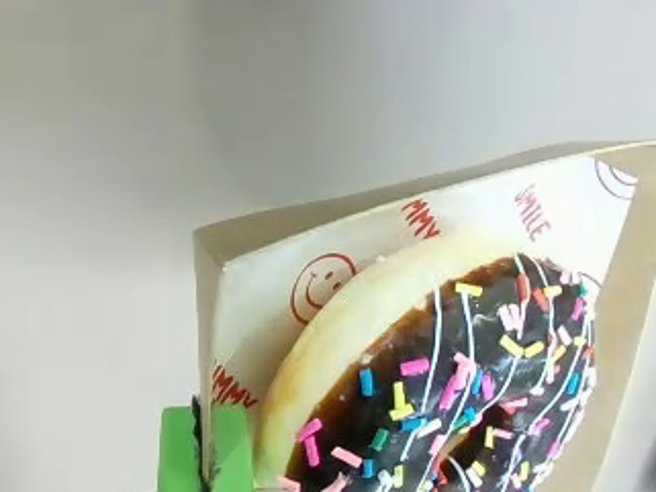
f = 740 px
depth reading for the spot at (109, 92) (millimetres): 296
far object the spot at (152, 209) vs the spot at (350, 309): spot at (152, 209)
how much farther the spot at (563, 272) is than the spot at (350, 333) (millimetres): 26
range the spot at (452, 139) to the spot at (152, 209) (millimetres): 143
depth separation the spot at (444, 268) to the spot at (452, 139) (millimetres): 203
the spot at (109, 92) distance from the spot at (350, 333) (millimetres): 206
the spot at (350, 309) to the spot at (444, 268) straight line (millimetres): 20
